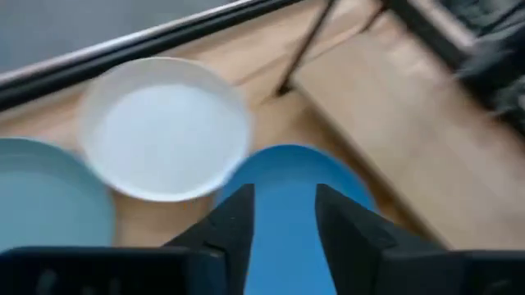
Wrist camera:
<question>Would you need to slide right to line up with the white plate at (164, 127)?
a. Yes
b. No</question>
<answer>b</answer>
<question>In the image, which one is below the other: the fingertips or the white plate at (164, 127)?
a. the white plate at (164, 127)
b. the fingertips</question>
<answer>b</answer>
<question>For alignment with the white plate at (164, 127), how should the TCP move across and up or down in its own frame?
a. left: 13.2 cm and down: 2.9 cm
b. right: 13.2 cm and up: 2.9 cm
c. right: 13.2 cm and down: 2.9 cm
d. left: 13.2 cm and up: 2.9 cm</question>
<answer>a</answer>
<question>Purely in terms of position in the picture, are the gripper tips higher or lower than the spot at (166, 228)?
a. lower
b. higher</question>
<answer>b</answer>
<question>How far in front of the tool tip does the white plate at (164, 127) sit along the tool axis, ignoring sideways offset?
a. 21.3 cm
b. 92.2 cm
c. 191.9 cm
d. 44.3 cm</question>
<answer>a</answer>
